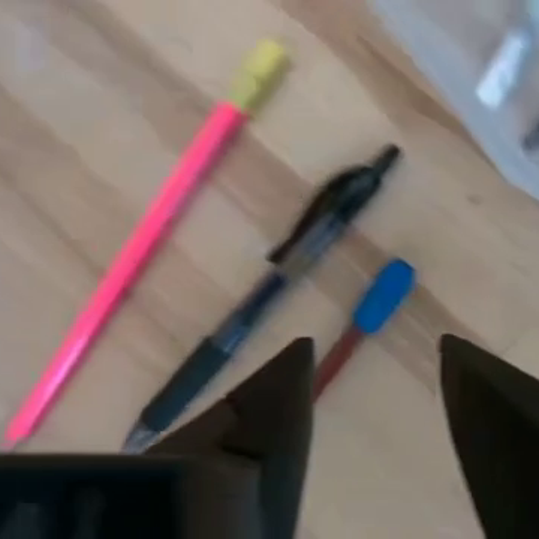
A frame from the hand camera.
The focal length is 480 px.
The pink pencil seen at (141,241) sits on which side of the fingers, left or right?

Left

The black pen seen at (261,292) sits on which side of the fingers, left or right?

Left

Is the blue-capped red pencil seen at (366,306) less than 8 cm from the gripper's fingertips? Yes or no?

Yes

What is the forward (approach-axis) distance from the jaw tips to the pink pencil seen at (141,241)? No need to be exact.

6 cm

Along the approach direction, how far must the gripper still advance to reach the black pen seen at (261,292)? No need to be exact.

5 cm

